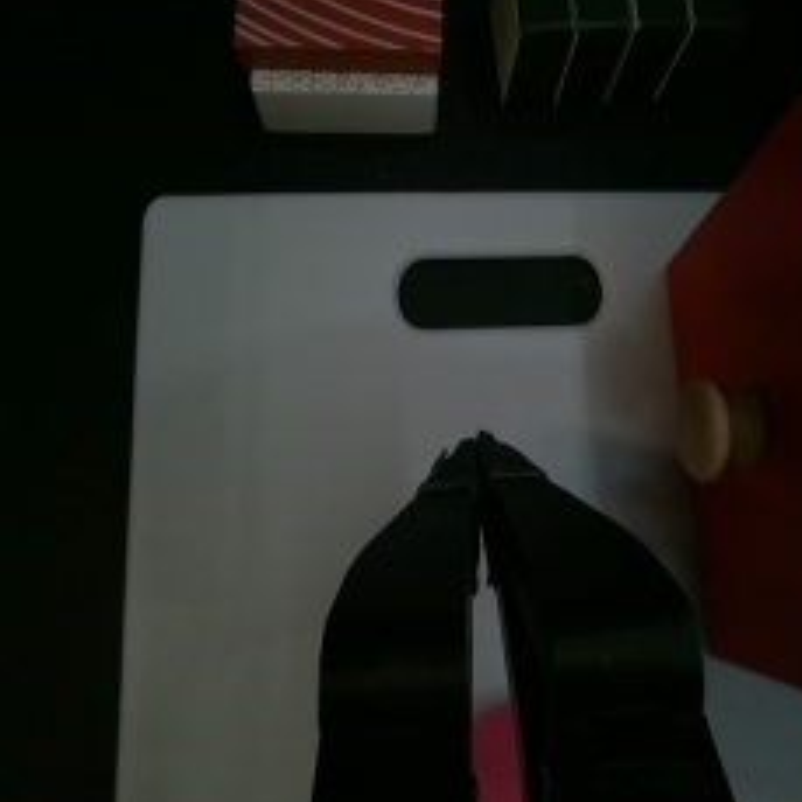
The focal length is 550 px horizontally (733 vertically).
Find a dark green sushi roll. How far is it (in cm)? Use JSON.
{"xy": [593, 5], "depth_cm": 20.7}
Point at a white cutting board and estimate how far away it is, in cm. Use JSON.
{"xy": [246, 481], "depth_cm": 20.7}
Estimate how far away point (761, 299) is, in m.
0.166
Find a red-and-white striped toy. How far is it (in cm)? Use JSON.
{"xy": [344, 33], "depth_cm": 20.7}
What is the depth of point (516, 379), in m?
0.218
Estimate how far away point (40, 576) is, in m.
0.204
